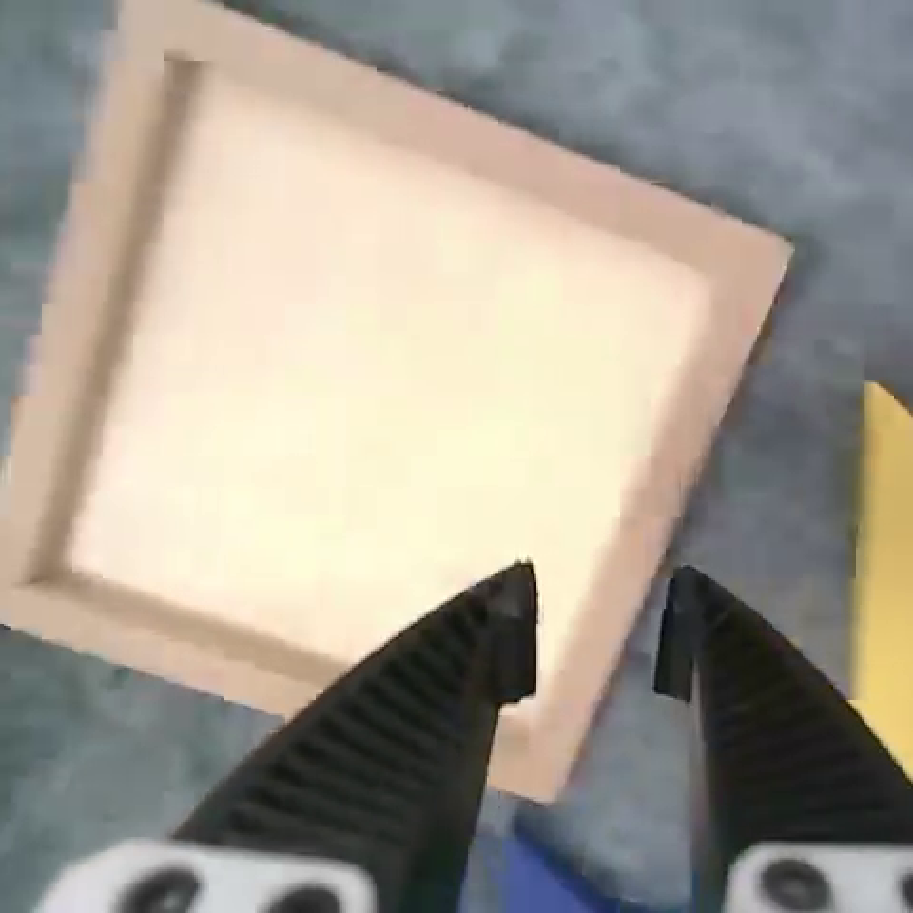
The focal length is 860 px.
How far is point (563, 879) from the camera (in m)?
0.19
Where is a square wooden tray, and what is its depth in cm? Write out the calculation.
Pixel: (375, 347)
Opposite edges: (50, 289), (667, 543)
Apparent span = sqrt((667 - 50)^2 + (543 - 289)^2) = 667 px
Physical span ≈ 12.8 cm
Distance = focal length * physical span / apparent span = 860 * 12.8 / 667 = 16.5 cm
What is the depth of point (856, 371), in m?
0.17
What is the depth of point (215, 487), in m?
0.17
